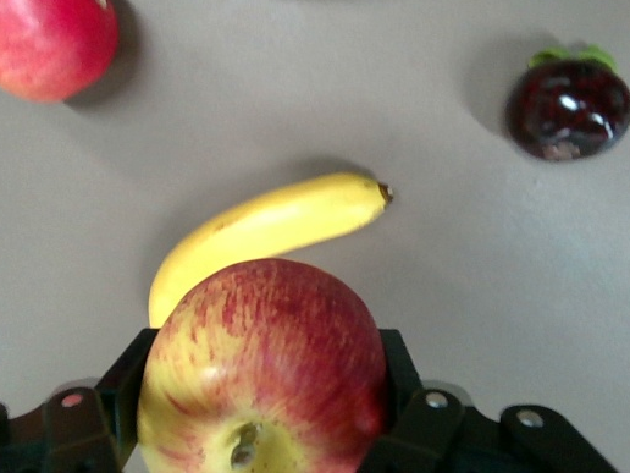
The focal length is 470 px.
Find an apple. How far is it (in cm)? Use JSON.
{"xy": [266, 369], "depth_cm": 11.1}
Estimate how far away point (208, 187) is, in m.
0.318
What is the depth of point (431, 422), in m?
0.103
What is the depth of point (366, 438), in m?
0.114
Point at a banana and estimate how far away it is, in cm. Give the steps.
Position in the image: (291, 216)
Endpoints: (150, 289), (373, 180)
Size in the image = sqrt((373 - 150)^2 + (289 - 180)^2) = 248 px
Actual size ≈ 15.7 cm
Distance from the camera = focal length * actual size / size in the image = 470 * 15.7 / 248 = 29.8 cm
